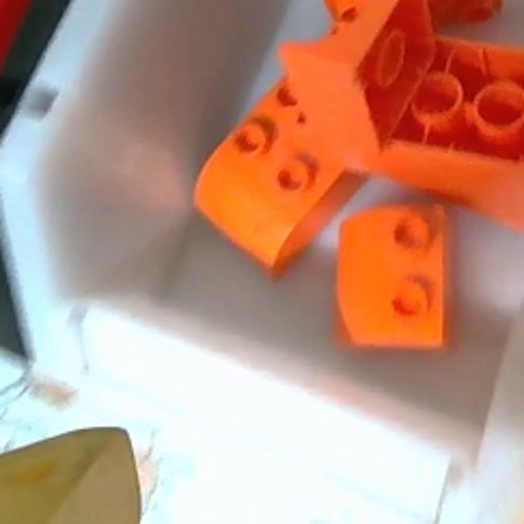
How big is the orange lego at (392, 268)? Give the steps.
Physical size: about 3.2 cm
Endpoints: (392, 205), (392, 346)
Apparent size = 346 - 205 = 141 px
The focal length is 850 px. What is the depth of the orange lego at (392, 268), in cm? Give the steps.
Depth = focal length * physical size / apparent size = 850 * 3.2 / 141 = 19.3 cm
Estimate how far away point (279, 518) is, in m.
0.214
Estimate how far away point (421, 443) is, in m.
0.171
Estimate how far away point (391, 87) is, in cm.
18.9
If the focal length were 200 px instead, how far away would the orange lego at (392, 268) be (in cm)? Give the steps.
Depth = focal length * physical size / apparent size = 200 * 3.2 / 141 = 4.5 cm
